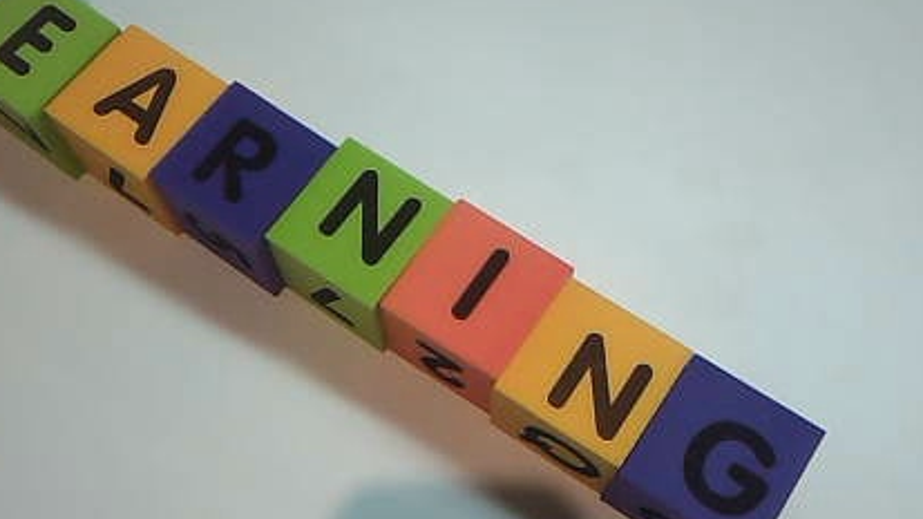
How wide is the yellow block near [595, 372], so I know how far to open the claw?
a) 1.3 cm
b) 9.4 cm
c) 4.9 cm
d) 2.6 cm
c
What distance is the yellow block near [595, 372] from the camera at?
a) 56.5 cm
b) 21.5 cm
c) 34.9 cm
c
